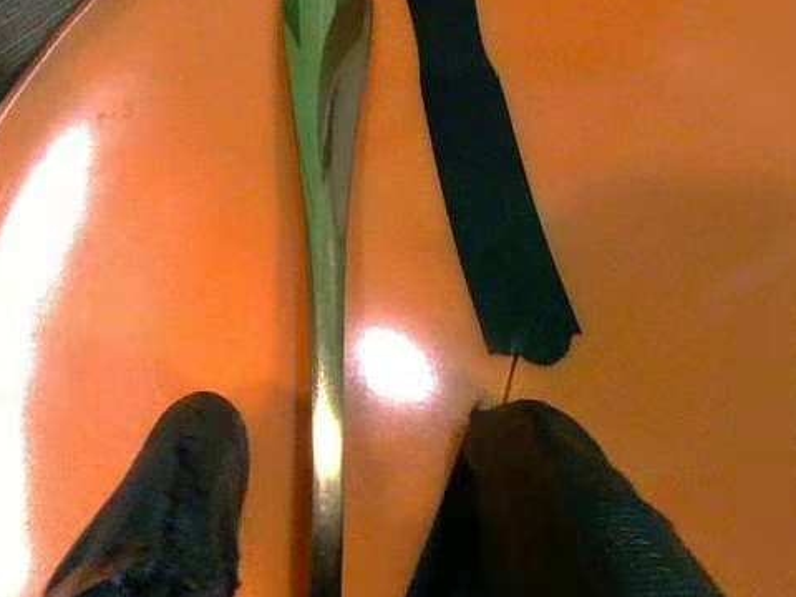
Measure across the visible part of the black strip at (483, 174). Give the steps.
Real size ≈ 1.5 cm
Endpoints: (441, 187), (522, 162)
Size in pixels = √((522 − 441)² + (187 − 162)²) = 85 px
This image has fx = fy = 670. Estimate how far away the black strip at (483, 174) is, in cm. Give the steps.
Depth = focal length × real size / size in pixels = 670 × 1.5 / 85 = 11.8 cm
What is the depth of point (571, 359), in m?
0.106
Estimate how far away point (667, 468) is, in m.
0.104
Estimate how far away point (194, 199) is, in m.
0.112
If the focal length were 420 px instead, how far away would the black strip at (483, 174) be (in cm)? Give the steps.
Depth = focal length × real size / size in pixels = 420 × 1.5 / 85 = 7.4 cm
